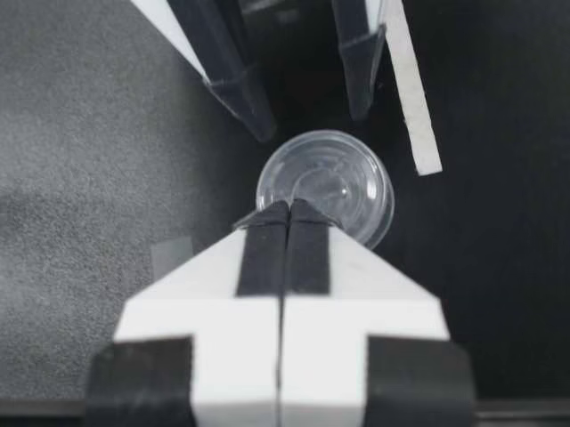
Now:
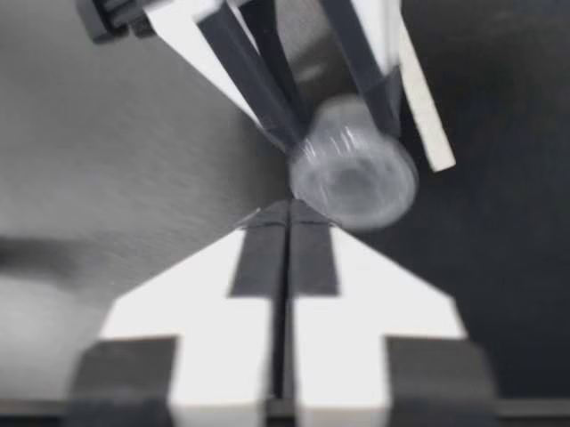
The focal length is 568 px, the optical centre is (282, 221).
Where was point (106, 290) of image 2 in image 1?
[24, 268]
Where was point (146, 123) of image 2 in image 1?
[84, 73]
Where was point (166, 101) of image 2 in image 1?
[111, 50]
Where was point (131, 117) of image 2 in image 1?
[66, 63]
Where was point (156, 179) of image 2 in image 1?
[92, 143]
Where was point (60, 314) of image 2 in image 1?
out of view
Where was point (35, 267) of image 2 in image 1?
out of view
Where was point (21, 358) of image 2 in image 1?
out of view
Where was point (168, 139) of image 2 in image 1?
[110, 97]
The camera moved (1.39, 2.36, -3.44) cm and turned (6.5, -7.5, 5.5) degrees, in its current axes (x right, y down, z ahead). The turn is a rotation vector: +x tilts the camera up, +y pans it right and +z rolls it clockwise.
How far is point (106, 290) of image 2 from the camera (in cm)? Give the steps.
Match in image 1: (24, 268)
Lens distortion: small
Corrected for the turn = (24, 268) rotated by (-6.5, 7.5, -5.5) degrees = (114, 350)
Disparity in y = 350 − 290 = 60 px
Pixels from centre = 350 − 221 = 129 px
Depth = (focal length × move down − pixels from centre × move ahead) ÷ disparity = (568 × 2.36 − 129 × (-3.44)) ÷ 60 = (1340.48 − (-443.76)) ÷ 60 = 1784.24 ÷ 60 = 29.7 cm
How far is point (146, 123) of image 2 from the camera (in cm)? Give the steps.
Match in image 1: (84, 73)
Lens distortion: small
Corrected for the turn = (84, 73) rotated by (-6.5, 7.5, -5.5) degrees = (158, 159)
Disparity in y = 159 − 123 = 36 px
Pixels from centre = 159 − 221 = -62 px
Depth = (focal length × move down − pixels from centre × move ahead) ÷ disparity = (568 × 2.36 − (-62) × (-3.44)) ÷ 36 = (1340.48 − 213.28) ÷ 36 = 1127.2 ÷ 36 = 31.3 cm
